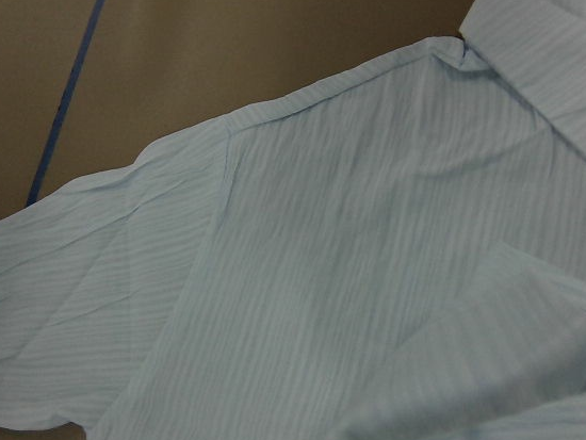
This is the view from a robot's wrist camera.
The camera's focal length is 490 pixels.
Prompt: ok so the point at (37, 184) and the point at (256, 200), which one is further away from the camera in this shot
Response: The point at (37, 184).

